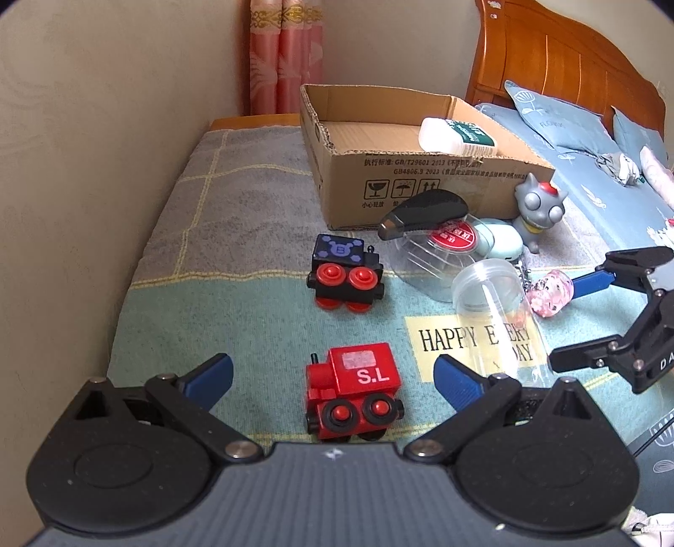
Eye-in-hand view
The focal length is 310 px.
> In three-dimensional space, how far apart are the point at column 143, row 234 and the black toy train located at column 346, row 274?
I'd say 20.4 cm.
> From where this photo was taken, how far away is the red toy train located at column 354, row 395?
15.6 cm from the camera.
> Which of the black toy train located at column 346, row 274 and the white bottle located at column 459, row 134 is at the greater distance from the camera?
The white bottle, I'd say.
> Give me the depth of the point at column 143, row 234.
Estimated at 26.4 cm.
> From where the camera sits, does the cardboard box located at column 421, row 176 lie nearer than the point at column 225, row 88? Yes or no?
Yes.
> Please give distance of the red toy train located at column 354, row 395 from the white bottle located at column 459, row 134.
My estimate is 31.7 cm.
